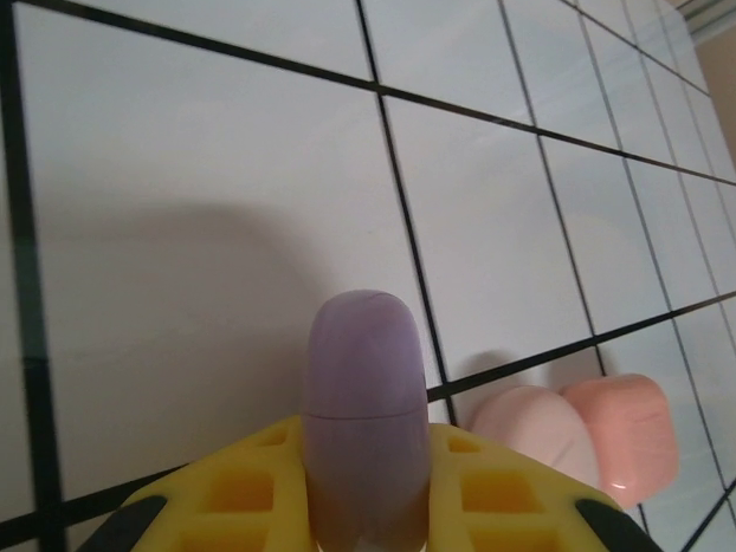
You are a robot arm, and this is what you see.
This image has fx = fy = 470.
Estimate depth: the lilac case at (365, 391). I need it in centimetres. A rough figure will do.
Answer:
7 cm
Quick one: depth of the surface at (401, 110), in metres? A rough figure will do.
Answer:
0.16 m
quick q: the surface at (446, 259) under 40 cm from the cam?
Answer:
Yes
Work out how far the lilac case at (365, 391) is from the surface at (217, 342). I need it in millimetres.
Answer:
45 mm
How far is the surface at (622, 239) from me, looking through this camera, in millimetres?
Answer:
252 mm
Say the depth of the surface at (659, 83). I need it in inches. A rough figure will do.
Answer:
15 in
